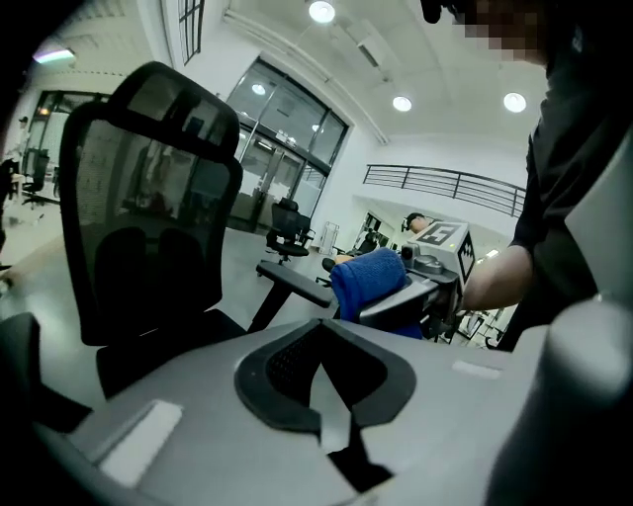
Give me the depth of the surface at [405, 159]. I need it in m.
Estimated at 3.952 meters.
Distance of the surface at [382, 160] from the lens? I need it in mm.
Roughly 4526 millimeters from the viewpoint.
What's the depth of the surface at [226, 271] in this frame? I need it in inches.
Roughly 68.5 inches from the viewpoint.
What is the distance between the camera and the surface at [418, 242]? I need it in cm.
I'd estimate 19.3 centimeters.
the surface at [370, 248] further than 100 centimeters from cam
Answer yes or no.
Yes
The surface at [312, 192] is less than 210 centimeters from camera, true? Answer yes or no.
No
